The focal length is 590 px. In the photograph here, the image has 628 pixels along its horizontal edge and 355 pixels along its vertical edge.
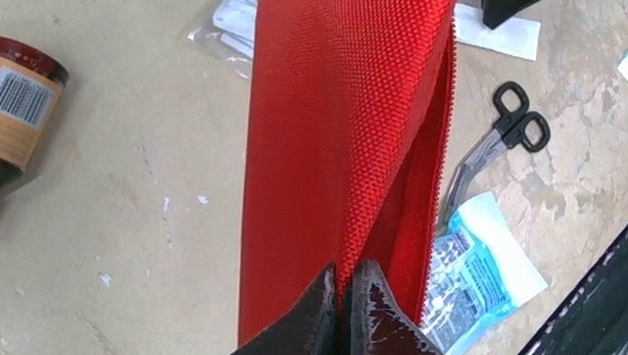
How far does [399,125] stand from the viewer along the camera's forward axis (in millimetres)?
139

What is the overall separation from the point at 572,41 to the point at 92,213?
41.6 centimetres

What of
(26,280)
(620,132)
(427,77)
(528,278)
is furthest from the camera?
(620,132)

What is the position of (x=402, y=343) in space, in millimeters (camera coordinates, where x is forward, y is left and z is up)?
(93, -14, -26)

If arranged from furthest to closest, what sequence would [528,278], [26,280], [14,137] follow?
1. [528,278]
2. [26,280]
3. [14,137]

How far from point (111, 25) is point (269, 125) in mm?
230

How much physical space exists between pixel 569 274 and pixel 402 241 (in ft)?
1.137

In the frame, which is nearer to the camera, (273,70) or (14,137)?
(273,70)

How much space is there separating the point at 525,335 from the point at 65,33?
37.8cm

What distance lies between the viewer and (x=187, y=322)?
36.0cm

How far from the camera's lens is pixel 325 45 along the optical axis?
0.539 feet

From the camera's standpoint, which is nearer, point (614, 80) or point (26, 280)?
point (26, 280)

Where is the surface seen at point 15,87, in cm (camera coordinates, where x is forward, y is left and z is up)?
(31.4, 14.8, 4.5)

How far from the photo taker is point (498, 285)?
41.5 cm

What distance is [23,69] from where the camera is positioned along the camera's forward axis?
0.317m

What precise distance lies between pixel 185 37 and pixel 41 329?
0.631ft

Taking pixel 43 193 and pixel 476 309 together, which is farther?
pixel 476 309

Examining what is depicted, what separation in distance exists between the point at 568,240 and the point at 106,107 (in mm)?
360

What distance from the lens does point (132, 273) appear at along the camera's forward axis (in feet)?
1.166

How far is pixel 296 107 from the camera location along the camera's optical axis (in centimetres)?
17.7

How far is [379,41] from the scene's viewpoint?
0.470 ft

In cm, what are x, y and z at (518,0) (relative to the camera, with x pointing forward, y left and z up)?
(42.7, -15.4, 13.3)

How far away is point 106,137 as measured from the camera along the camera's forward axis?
1.198 feet
